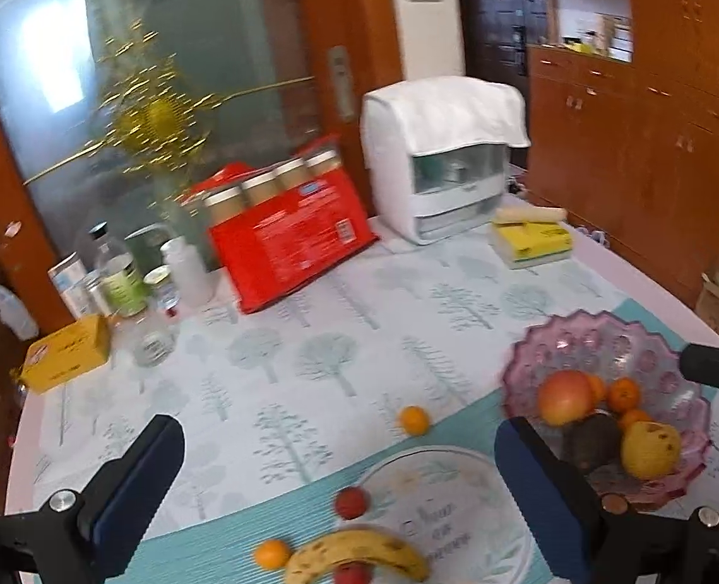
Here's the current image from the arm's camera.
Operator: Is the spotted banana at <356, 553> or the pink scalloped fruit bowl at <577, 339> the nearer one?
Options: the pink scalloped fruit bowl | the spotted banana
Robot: the spotted banana
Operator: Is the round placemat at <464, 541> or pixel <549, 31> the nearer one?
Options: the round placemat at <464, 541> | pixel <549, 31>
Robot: the round placemat at <464, 541>
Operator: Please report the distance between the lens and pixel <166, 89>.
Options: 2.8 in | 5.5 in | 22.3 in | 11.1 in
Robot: 22.3 in
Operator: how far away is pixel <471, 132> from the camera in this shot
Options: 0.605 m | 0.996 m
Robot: 0.605 m
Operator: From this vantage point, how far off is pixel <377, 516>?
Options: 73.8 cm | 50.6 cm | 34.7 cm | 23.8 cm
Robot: 34.7 cm
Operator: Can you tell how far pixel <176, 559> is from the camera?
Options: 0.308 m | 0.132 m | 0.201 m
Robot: 0.308 m
